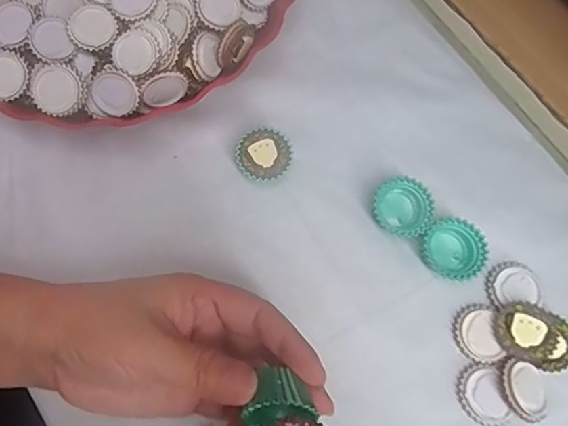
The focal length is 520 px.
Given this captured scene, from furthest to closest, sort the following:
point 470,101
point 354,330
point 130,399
point 470,101 → point 354,330 → point 130,399

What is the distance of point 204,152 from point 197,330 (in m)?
0.107

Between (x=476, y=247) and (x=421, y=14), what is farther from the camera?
(x=421, y=14)

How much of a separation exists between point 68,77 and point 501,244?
0.258 meters

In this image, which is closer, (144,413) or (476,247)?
(144,413)

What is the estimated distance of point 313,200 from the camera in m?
0.322

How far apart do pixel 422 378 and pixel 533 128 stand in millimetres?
163

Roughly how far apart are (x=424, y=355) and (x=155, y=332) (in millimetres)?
151

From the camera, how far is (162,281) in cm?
26.4

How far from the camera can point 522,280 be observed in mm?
328

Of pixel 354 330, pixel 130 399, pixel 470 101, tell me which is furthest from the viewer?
pixel 470 101

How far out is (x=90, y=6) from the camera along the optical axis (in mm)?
269

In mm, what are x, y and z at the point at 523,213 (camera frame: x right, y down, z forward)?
(132, -3, 336)

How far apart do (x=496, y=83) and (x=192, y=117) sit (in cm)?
19.0

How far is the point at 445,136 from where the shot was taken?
0.338 meters

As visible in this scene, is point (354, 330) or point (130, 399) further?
point (354, 330)

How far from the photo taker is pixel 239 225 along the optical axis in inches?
12.26

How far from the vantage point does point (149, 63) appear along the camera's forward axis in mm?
273

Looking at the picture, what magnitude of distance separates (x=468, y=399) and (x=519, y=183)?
12.3cm

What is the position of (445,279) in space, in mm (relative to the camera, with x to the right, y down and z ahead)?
(86, 34, 325)

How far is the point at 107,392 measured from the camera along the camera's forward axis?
0.256m

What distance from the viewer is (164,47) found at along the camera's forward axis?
27.5 centimetres

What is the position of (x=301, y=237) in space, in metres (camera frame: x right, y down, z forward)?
(0.008, 0.013, 0.318)
